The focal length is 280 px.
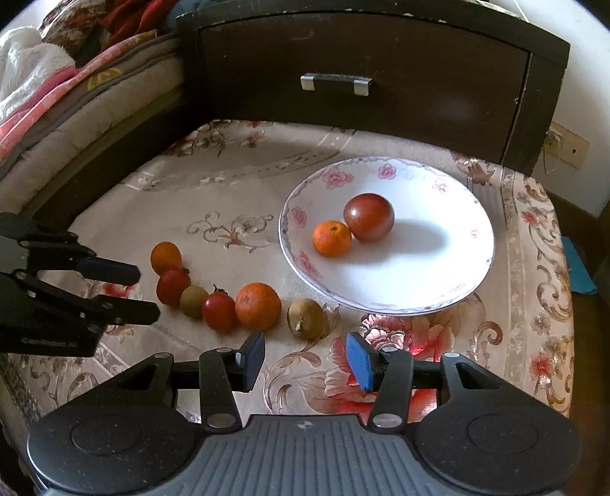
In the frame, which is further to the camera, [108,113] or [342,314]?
[108,113]

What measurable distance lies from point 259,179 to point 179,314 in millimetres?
189

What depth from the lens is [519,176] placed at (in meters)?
0.274

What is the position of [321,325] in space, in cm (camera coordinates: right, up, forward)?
(1.1, -4.1, 20.3)

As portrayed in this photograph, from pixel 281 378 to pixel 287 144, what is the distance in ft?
1.011

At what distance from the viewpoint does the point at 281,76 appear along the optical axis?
331mm

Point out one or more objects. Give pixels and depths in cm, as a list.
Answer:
- metal handle [336, 82]: 29.5 cm
- small orange [332, 239]: 22.3 cm
- dark red tomato [369, 222]: 22.0 cm
- brown fruit [307, 319]: 19.6 cm
- white floral plate [419, 275]: 21.7 cm

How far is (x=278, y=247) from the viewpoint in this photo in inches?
10.38

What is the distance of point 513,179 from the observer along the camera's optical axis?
276 mm

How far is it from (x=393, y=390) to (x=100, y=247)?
356mm

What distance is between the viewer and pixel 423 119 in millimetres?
296

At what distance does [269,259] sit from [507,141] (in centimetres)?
31.7

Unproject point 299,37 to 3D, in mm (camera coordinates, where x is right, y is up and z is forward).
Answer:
(-8, 298, 275)

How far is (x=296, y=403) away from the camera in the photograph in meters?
0.177

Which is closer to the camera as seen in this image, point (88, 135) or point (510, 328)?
point (510, 328)

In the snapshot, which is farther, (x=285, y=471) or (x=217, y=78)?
(x=217, y=78)

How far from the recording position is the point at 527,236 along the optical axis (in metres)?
0.233

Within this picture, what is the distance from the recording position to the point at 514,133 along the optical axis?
0.243 m
